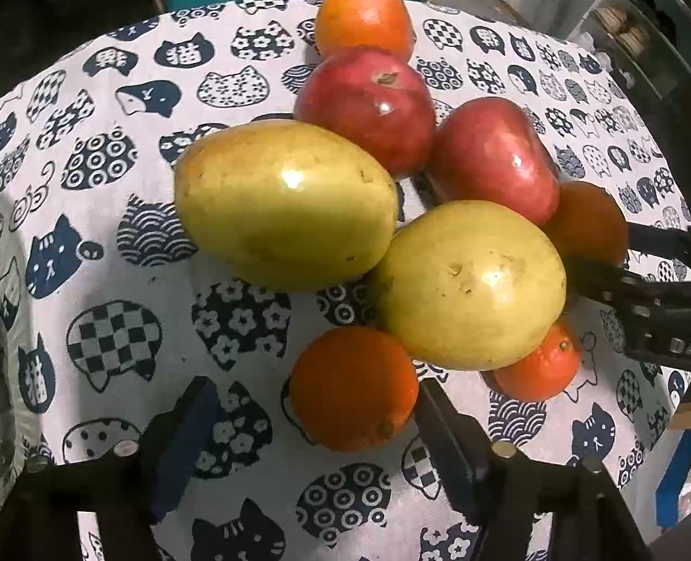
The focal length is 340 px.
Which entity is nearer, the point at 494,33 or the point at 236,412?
the point at 236,412

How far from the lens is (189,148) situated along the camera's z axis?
0.102 meters

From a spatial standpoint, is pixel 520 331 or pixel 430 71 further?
pixel 430 71

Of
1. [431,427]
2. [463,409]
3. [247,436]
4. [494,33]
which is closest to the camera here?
[431,427]

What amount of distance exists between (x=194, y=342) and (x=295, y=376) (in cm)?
4.5

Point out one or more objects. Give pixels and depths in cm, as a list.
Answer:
- cat-print tablecloth (260, 470): 11.2 cm
- small orange (353, 389): 9.7 cm

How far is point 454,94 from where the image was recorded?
8.36 inches

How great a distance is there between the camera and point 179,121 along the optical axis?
0.149 m

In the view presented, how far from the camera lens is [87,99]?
0.124 metres

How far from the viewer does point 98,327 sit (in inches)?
4.06

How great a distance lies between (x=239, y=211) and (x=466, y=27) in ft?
0.947

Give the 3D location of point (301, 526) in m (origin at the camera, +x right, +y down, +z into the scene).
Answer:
(-0.015, 0.099, 0.108)

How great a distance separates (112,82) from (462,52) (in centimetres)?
26.1

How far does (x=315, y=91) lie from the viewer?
12.6cm

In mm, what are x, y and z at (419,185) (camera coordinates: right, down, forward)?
(42, -53, 181)

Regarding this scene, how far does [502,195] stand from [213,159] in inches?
4.56

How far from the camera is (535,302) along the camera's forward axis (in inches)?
3.97

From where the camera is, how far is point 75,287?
0.103m
